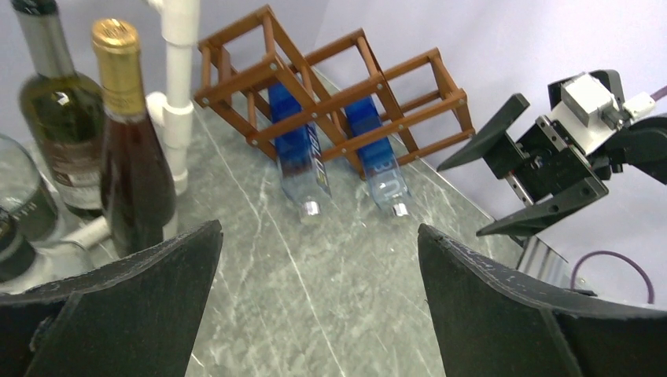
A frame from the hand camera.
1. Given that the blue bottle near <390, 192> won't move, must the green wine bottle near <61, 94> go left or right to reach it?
right
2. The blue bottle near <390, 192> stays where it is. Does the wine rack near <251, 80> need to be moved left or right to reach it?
right
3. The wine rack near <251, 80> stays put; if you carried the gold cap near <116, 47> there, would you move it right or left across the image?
right
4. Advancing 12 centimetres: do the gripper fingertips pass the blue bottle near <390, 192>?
no
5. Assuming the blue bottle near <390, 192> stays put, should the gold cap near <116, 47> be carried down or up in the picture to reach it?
down
